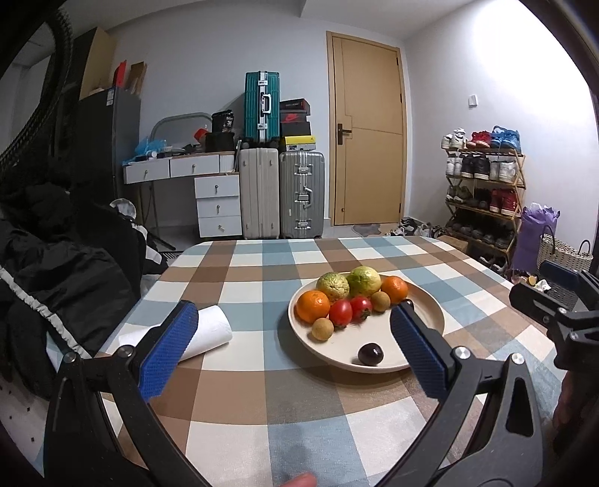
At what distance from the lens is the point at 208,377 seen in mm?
215

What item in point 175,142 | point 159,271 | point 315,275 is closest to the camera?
point 315,275

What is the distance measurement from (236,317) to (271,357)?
0.103m

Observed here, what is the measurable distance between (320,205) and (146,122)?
2.220 meters

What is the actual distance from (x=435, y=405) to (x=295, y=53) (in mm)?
3110

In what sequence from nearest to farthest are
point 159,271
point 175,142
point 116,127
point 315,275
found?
point 315,275, point 159,271, point 116,127, point 175,142

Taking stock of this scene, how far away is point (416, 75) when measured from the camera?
7.424 ft

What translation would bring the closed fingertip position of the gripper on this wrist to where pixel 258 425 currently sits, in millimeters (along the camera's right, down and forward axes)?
(-33, 145, 32)

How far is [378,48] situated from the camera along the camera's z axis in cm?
225.7

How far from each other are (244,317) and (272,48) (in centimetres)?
293.2

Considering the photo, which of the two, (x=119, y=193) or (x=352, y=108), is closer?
(x=119, y=193)

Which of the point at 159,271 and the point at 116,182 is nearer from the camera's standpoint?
the point at 159,271

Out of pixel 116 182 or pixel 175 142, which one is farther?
pixel 175 142

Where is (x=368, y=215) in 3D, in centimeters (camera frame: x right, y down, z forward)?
(97.6, -26.3, 290.7)

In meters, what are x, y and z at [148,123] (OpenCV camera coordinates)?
(-1.691, -1.303, 2.051)

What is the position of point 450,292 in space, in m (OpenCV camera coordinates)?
(0.316, 0.113, 0.374)

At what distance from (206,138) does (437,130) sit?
257.3 centimetres

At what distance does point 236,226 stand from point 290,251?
158.2 cm

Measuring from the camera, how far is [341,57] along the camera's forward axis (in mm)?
2255

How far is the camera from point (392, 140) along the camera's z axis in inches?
104.27

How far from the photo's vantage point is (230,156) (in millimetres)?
1881

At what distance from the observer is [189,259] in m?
0.544

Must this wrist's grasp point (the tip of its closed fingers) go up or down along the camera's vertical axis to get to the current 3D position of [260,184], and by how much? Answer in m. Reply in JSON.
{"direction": "up", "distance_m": 0.497}

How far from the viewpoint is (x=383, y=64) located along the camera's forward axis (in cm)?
233.8

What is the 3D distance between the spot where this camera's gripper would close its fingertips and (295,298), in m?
0.222

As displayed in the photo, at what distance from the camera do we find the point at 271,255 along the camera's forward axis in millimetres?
581

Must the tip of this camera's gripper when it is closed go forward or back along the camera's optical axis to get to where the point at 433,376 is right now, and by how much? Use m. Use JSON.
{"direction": "back", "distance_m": 0.070}
